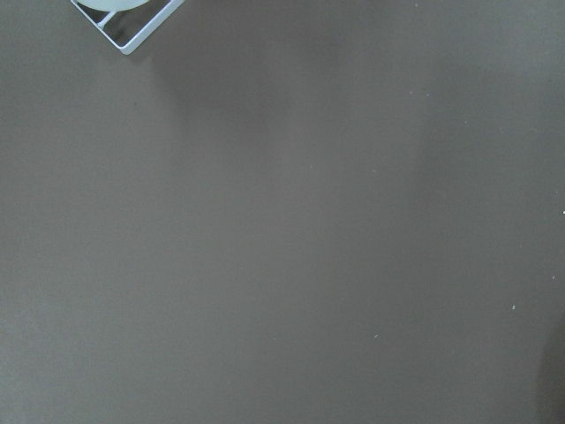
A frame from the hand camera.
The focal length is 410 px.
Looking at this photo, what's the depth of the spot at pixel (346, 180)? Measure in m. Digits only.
0.352

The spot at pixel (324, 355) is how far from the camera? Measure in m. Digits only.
0.360

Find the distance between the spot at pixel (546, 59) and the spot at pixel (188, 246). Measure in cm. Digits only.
35.1

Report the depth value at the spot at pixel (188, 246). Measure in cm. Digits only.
34.4

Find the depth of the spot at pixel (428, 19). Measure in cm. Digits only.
34.9

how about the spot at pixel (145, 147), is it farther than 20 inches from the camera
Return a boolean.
False

